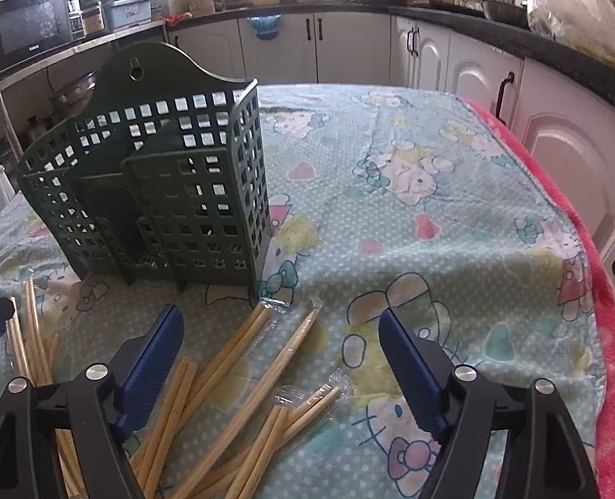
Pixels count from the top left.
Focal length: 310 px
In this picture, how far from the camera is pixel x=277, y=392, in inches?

6.1 inches.

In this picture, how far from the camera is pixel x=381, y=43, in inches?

52.0 inches.

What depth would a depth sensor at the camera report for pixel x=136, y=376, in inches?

2.7 inches.

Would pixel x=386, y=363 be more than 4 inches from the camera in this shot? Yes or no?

Yes.

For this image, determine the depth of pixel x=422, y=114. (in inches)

16.6 inches.

